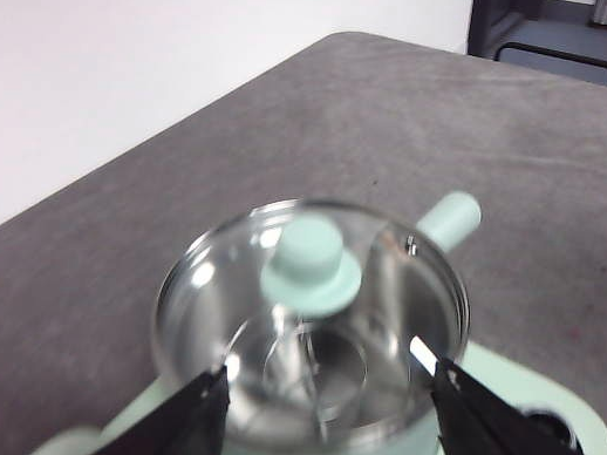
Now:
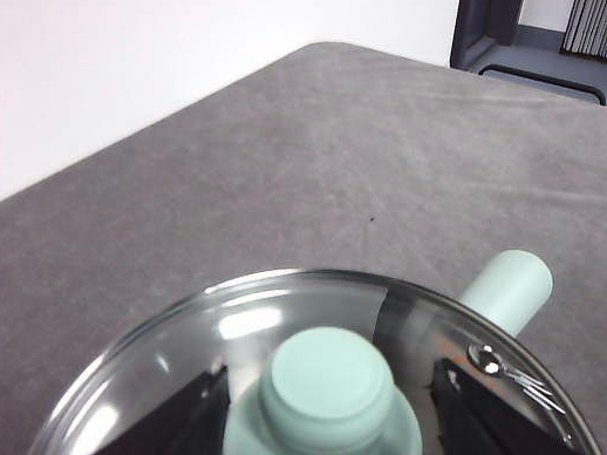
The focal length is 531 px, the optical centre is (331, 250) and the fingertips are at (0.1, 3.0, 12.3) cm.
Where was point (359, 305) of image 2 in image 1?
[343, 222]
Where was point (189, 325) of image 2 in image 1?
[246, 233]
